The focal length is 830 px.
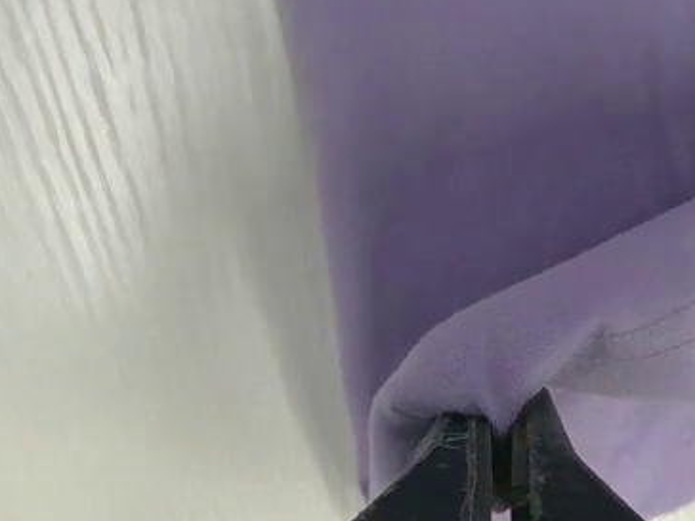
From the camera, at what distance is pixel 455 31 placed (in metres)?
0.179

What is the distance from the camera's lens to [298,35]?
0.179 meters

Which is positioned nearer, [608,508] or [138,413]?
[608,508]

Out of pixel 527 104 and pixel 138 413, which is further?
pixel 138 413

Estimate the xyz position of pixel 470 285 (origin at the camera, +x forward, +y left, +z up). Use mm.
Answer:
(199, -30, -6)

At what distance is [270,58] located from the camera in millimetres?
184

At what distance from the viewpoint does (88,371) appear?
0.207 m

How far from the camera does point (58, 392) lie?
0.208 metres

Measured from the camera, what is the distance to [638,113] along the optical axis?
189 millimetres

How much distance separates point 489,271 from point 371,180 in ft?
0.119

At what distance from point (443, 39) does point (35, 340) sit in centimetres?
11.4

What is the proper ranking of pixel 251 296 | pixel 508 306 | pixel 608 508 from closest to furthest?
pixel 608 508 < pixel 508 306 < pixel 251 296

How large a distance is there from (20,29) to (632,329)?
132 millimetres

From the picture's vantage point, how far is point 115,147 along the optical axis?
0.188 metres

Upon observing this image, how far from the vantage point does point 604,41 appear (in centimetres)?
18.2

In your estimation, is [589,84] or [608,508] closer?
[608,508]

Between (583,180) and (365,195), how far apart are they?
0.052 meters

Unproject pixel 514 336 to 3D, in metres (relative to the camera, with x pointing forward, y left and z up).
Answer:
(0.129, -0.027, -0.012)

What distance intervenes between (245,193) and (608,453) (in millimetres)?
111

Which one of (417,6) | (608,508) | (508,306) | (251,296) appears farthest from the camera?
(251,296)

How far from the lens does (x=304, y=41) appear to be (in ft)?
0.589

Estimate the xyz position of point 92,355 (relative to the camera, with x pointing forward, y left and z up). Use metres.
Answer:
(0.205, 0.058, -0.023)

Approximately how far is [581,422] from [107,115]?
5.02 inches
